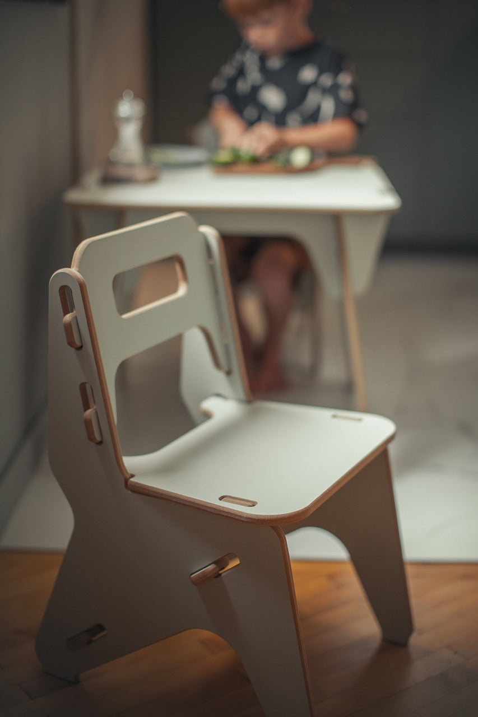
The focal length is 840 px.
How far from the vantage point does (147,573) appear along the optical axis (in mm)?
1157

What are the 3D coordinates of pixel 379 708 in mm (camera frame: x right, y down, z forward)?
(204, 509, 1224)

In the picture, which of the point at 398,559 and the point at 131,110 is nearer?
the point at 398,559

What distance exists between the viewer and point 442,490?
6.13ft

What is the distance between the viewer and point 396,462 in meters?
2.00

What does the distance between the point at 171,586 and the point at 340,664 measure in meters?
0.35

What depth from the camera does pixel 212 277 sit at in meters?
1.37

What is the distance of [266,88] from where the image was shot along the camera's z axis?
2455 millimetres

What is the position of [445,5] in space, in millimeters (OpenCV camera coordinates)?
(909, -1556, 3715)

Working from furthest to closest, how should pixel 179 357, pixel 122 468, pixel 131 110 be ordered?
pixel 179 357 → pixel 131 110 → pixel 122 468

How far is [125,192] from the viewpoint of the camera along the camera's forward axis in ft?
6.61

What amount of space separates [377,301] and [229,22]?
59.0 inches

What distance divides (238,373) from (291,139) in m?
1.16

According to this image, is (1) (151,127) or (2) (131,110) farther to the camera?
(1) (151,127)

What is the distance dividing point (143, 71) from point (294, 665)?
3.16 m

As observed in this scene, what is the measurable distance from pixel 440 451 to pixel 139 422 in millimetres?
765

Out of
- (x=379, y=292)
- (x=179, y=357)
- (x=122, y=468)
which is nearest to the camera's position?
(x=122, y=468)

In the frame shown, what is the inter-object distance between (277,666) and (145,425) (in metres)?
1.15

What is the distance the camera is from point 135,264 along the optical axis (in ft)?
3.99

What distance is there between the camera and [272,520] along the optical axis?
3.36ft

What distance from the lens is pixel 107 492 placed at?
1.15m

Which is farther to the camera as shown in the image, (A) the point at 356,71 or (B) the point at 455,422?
(A) the point at 356,71

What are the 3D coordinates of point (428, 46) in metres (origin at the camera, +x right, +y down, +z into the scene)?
(0.85, -1.40, 3.77)
